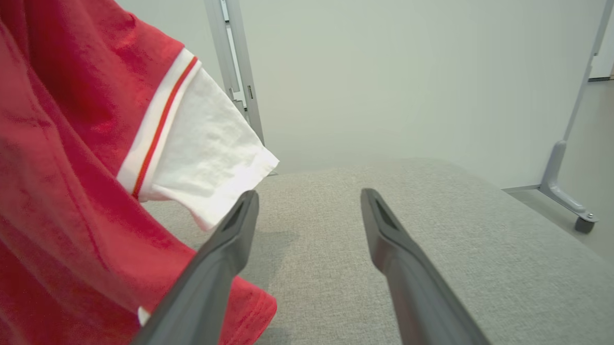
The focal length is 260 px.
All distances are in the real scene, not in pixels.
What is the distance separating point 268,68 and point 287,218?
1.587 feet

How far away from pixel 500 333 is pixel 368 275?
0.113 metres

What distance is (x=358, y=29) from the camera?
657 millimetres

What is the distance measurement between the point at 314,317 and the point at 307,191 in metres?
0.218

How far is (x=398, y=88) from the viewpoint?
729mm

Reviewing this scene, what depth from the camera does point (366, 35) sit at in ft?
2.185

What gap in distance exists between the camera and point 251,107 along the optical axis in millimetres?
723

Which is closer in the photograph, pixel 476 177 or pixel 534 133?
pixel 476 177

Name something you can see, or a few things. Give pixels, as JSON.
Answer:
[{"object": "jersey", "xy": [46, 172]}]

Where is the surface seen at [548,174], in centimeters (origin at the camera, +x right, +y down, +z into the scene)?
(84.0, 0.7, 87.8)

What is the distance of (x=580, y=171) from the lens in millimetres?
811

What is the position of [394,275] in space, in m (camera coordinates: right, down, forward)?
(0.026, 0.031, 0.075)

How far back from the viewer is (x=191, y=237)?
32.4 cm

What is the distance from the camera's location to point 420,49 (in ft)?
2.261

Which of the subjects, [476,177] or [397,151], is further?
[397,151]

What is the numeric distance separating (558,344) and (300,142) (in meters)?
0.667

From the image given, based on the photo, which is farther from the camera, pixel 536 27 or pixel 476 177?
pixel 536 27

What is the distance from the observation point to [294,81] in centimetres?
70.0
